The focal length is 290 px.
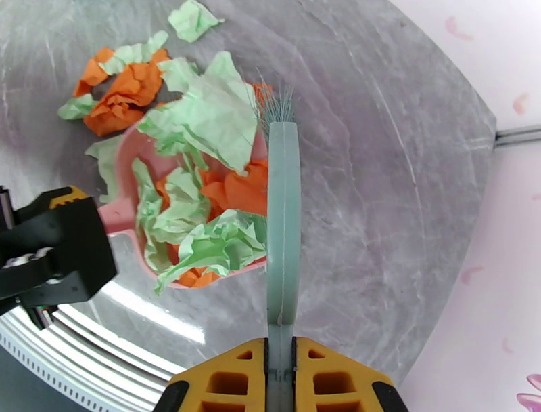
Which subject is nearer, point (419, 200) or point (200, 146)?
point (200, 146)

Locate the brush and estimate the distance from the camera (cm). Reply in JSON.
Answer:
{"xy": [283, 204], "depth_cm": 7.9}

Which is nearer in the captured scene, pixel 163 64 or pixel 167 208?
pixel 167 208

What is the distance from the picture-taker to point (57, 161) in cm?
26.8

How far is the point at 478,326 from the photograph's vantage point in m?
0.410

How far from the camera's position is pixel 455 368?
40.0 centimetres

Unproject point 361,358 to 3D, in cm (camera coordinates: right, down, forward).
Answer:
(13.3, 24.1, 39.6)

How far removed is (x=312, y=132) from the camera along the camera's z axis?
1.187 feet

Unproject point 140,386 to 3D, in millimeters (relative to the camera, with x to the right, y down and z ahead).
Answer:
(-195, 253, 303)

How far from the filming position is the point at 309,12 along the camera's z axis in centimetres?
35.8

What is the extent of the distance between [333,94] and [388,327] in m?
0.367

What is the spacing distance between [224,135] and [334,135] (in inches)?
8.23

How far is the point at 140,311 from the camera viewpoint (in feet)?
0.999

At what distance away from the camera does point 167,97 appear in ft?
1.006

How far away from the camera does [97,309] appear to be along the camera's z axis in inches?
11.30

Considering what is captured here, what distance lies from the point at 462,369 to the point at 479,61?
23.97 inches

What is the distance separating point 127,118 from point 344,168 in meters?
0.280

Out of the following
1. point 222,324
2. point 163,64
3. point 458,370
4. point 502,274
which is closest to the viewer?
point 163,64
